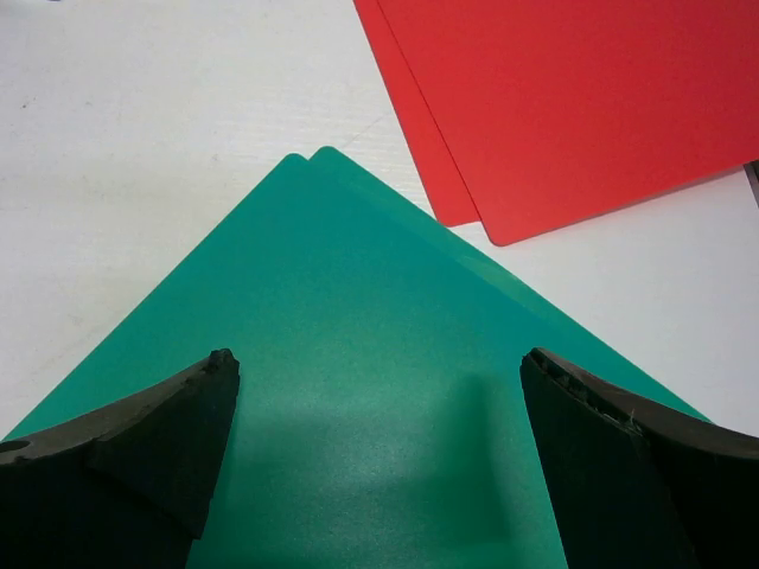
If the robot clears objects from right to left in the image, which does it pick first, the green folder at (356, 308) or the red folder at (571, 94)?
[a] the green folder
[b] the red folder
[b] the red folder
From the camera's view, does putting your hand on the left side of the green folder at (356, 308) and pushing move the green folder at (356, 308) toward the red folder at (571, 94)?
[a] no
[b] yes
[b] yes
